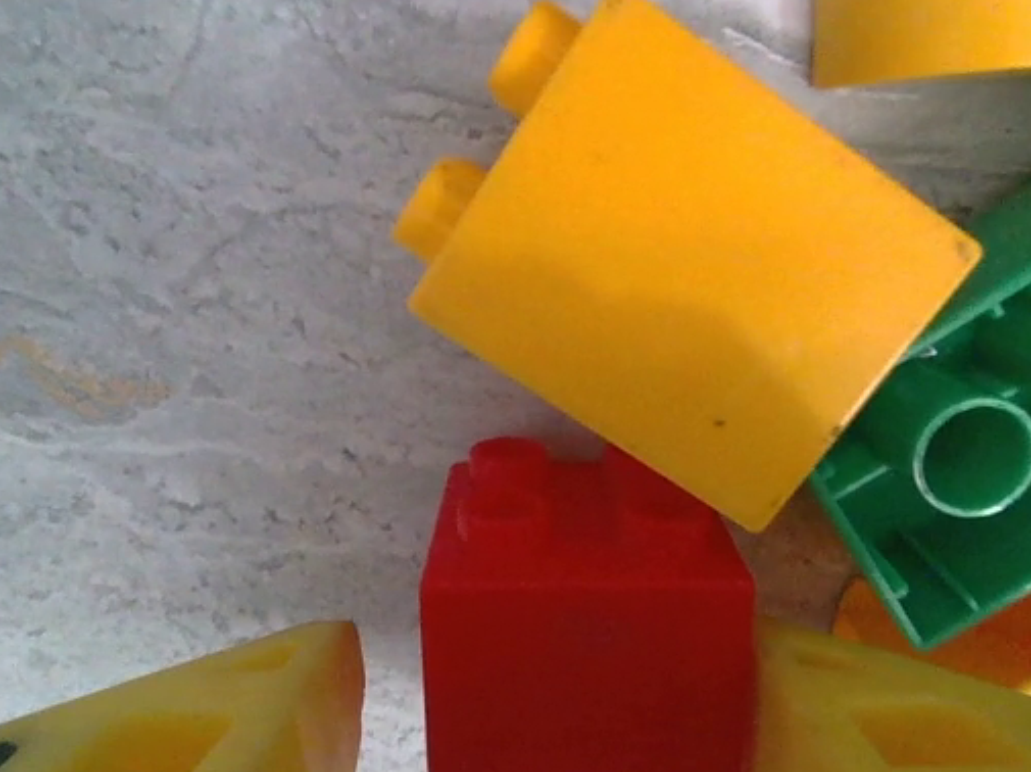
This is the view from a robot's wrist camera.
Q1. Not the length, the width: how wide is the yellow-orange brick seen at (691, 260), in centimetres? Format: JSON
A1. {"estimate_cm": 3.7}

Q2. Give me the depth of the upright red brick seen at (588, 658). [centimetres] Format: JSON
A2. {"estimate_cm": 7.7}

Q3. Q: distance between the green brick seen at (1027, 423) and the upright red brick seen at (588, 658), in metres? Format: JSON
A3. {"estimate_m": 0.049}

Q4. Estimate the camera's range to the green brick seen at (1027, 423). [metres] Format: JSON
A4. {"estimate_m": 0.079}

